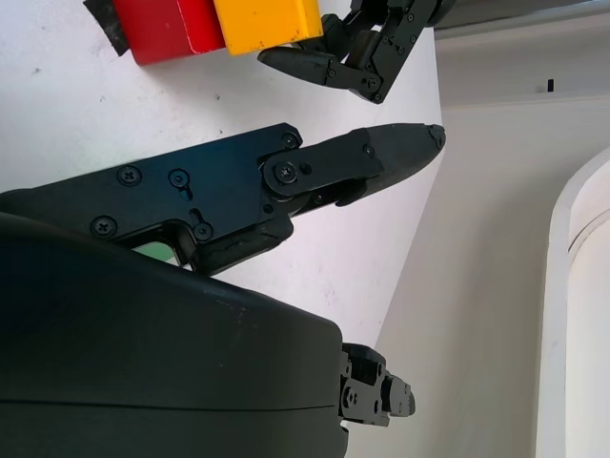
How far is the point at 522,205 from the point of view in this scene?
120.8 centimetres

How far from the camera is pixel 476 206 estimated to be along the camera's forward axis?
1261 millimetres

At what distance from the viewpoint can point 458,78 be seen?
206.1 centimetres

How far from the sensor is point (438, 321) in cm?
97.3

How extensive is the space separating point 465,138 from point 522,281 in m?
0.801

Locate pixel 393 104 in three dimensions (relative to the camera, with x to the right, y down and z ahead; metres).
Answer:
(0.137, -0.215, 0.639)

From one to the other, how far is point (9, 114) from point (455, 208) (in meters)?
1.276

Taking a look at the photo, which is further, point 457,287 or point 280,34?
point 457,287

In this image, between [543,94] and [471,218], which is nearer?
[471,218]

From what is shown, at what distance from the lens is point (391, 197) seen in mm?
675

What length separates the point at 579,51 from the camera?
1.891 meters

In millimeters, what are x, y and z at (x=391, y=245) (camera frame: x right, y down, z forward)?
(147, 29, 704)

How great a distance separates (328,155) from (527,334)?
0.971 meters

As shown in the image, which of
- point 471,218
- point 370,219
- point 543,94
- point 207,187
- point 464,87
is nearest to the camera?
point 207,187

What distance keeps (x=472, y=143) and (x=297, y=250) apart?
4.519ft

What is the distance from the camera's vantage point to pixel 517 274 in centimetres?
101.6

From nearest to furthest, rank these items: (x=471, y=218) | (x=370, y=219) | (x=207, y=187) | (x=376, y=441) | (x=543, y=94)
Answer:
(x=207, y=187)
(x=370, y=219)
(x=376, y=441)
(x=471, y=218)
(x=543, y=94)

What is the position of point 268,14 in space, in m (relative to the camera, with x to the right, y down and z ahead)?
(-0.024, -0.117, 0.203)

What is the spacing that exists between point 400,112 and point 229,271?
494 mm

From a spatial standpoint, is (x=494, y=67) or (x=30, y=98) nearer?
(x=30, y=98)

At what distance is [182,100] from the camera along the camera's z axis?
0.856 ft

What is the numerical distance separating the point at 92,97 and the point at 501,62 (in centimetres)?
233.6

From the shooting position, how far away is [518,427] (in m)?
0.742
